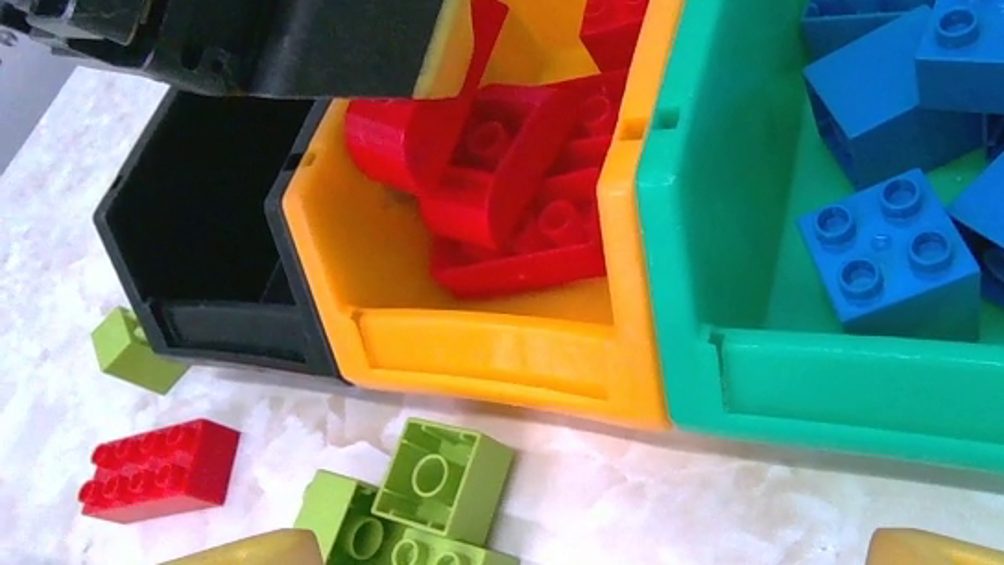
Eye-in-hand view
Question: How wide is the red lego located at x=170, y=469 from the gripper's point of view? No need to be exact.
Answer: 3 centimeters

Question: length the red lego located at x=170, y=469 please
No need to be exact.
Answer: 7 centimeters

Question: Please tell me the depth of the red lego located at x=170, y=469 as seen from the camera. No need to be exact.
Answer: 28 centimeters

